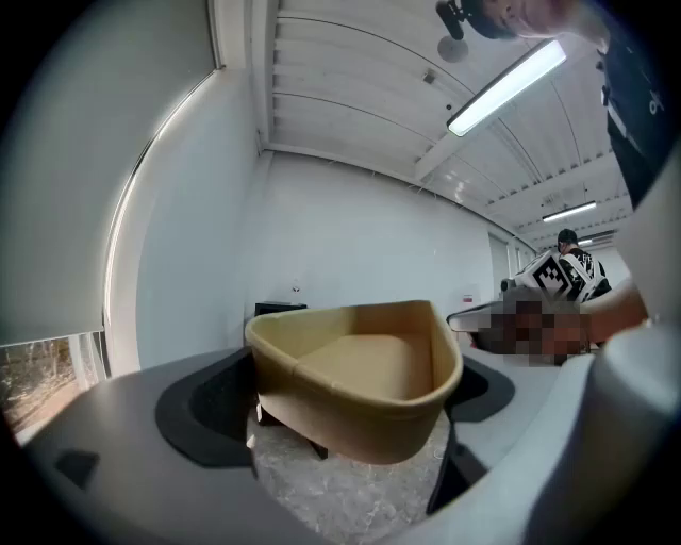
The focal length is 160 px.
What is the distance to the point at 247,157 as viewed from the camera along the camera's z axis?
1.23m

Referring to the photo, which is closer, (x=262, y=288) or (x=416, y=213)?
(x=262, y=288)

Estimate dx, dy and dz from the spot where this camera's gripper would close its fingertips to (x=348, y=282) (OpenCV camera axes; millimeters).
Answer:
(55, 81, 1594)

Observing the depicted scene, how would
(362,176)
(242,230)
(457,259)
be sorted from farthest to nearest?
1. (457,259)
2. (362,176)
3. (242,230)

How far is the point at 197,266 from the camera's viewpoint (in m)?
0.79

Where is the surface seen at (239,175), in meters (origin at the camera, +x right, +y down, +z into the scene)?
(-0.928, -0.861, 1.182)

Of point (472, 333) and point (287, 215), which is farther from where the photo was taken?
point (287, 215)

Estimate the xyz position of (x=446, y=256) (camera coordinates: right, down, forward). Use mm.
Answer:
(1581, -215, 2197)

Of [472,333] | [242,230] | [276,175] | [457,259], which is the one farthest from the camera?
[457,259]

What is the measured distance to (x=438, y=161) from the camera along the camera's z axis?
1.56 meters

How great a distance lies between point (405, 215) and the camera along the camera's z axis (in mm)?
2057

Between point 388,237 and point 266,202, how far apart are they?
4.834 feet

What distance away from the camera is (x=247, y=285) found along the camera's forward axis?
4.633 feet

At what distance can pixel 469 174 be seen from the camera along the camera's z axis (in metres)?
1.82

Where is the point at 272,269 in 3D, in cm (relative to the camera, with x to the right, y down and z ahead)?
(-68.5, -0.2, 150.3)

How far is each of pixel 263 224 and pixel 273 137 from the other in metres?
1.08

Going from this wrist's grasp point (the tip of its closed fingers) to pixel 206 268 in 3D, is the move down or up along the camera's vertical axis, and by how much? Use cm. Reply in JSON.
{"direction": "up", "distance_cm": 6.2}

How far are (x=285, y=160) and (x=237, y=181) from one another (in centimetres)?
78.3

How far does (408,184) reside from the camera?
7.089 feet

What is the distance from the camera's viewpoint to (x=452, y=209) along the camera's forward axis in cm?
241.0

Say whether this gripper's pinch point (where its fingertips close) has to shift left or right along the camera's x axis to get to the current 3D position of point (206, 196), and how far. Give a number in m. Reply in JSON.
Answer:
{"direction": "left", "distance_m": 0.866}

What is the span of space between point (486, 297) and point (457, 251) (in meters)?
1.22

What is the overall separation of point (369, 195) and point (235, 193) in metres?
1.52

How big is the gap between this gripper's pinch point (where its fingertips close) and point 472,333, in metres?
0.20

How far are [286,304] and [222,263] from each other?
0.63m

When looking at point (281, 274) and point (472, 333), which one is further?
point (281, 274)

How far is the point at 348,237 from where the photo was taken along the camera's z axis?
1.77 m
